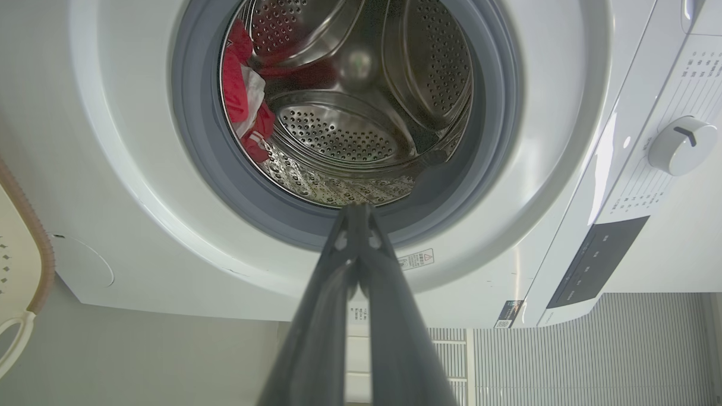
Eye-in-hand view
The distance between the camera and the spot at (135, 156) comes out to 32.1cm.
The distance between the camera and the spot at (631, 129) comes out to 26.6cm.
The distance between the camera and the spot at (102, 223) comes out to 36.0cm.
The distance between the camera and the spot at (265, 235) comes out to 38.3cm.
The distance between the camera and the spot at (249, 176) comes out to 38.8cm.
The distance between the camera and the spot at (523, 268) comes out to 36.8cm.
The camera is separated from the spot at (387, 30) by 56.8cm.
